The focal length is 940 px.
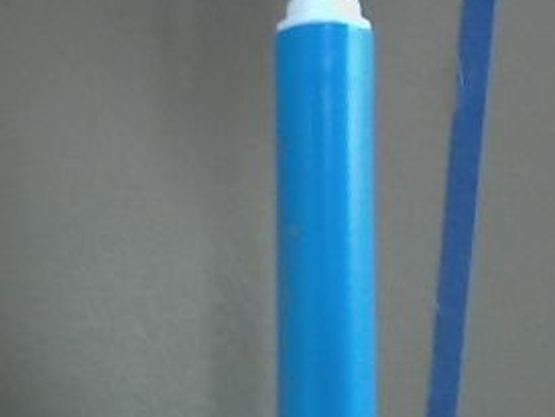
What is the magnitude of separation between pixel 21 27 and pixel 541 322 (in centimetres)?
18.5

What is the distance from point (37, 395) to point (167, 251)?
60 mm

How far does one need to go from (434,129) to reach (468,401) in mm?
91

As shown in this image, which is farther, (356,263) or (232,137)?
(232,137)

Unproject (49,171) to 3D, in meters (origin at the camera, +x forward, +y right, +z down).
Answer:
(0.269, -0.066, -0.011)

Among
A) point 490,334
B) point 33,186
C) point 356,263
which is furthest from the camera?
point 490,334

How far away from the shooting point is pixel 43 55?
10.23 inches

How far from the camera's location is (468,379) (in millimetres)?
306

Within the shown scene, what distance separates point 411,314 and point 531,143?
6.4 centimetres

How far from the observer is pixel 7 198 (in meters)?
0.269

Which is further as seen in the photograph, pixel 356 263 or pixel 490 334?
pixel 490 334

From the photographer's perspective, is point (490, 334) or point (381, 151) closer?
point (381, 151)

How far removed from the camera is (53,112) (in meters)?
0.264

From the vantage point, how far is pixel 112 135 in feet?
0.881

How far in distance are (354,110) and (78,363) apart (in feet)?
0.556

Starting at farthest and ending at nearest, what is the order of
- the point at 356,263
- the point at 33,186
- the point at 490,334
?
the point at 490,334, the point at 33,186, the point at 356,263

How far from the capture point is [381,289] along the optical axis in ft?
0.963

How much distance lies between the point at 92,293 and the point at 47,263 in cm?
1.6

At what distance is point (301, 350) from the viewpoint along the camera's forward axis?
0.472 ft

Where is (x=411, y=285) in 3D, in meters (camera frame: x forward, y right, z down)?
(0.295, 0.042, 0.024)

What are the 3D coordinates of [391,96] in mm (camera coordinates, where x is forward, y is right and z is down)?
(278, 34, -33)

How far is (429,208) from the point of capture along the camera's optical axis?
289mm

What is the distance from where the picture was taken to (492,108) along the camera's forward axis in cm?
28.4
